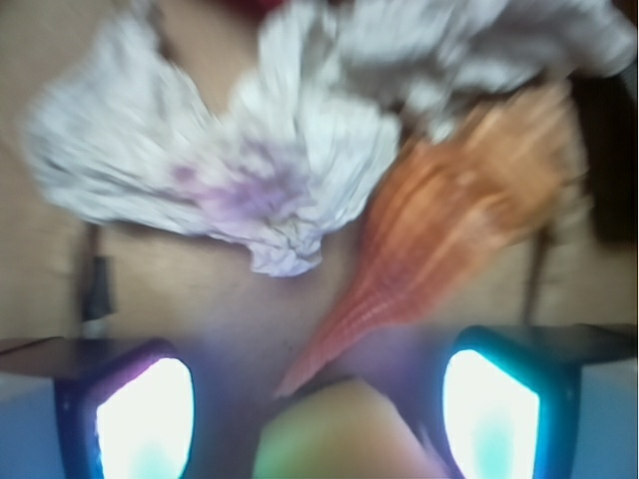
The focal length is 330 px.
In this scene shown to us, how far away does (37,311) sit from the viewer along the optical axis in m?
0.08

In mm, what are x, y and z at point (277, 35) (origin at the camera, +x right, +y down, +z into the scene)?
(-5, -38, 58)

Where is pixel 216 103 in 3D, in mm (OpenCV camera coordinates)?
(-19, -31, 71)

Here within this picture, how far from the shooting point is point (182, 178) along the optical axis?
0.06 m

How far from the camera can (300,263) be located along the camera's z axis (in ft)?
0.22

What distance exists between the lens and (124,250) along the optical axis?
81 millimetres

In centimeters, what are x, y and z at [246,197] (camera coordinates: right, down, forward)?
(-1.1, -0.9, 6.2)

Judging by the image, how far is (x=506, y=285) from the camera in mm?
87

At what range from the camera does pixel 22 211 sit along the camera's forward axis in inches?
3.03

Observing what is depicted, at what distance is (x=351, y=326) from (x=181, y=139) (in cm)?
5.4

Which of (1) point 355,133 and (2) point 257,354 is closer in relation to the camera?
(1) point 355,133

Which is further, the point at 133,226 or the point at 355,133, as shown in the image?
the point at 133,226

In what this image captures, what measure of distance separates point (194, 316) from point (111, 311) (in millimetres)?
21

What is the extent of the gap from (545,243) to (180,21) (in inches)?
4.29

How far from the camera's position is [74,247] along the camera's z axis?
0.258ft

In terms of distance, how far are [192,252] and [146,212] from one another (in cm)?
1.8

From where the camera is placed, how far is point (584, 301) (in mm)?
89

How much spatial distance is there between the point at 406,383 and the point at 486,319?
0.090 feet

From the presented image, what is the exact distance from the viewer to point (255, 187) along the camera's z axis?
0.198 ft

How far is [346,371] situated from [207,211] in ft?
0.18
